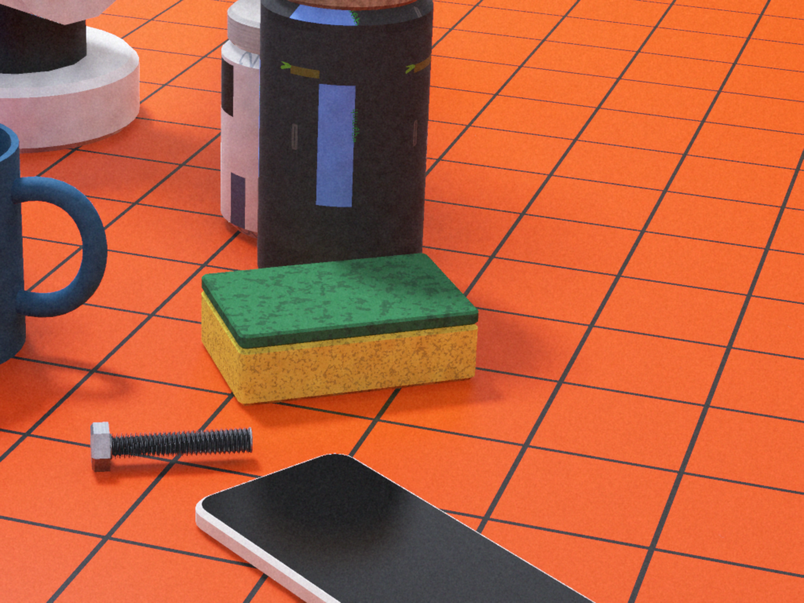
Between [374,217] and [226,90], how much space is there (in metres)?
0.112

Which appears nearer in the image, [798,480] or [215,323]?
[798,480]

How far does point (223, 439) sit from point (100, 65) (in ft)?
1.255

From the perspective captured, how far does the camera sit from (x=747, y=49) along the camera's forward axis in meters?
1.289

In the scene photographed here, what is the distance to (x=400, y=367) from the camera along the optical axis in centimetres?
82.2

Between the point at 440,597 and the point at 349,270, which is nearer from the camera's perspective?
the point at 440,597

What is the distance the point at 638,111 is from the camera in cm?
116.6

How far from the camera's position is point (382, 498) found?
0.728 metres

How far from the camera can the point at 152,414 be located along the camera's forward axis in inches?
31.44

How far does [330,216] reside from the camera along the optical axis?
87.9 centimetres

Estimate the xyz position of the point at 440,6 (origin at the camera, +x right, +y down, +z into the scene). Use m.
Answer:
(0.025, -0.192, 1.350)

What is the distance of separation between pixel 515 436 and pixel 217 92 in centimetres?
43.6

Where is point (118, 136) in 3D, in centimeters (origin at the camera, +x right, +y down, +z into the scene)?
(-14.9, -8.7, 109.3)

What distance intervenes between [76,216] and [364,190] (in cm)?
12.8

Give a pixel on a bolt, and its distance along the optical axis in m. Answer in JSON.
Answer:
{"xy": [164, 444], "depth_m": 0.757}

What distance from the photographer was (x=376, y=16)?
0.850 m

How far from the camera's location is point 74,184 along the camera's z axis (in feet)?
3.359
